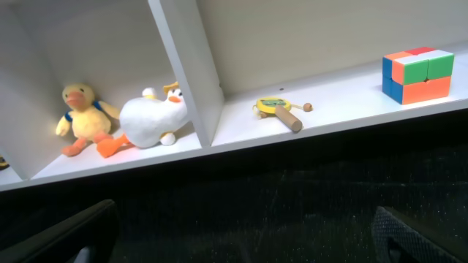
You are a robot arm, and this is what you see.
Prompt: Does the direction the gripper faces take it within 40 millimetres of the hand-drum toy?
Response: No.

Prompt: Find the offset of the colour cube from the fingertip point, expressed in the gripper frame.
Response: Right: 204 millimetres; up: 14 millimetres; forward: 206 millimetres.

Prompt: Please report the left/right offset of the wooden handle from the gripper.
Response: Right: 66 millimetres.

Prompt: how much further forward from the jaw tips to the wooden handle
Response: 227 millimetres.

Prompt: If the hand keeps moving straight where it points, how far until the fingertips are level with the hand-drum toy?
Response: 260 millimetres.

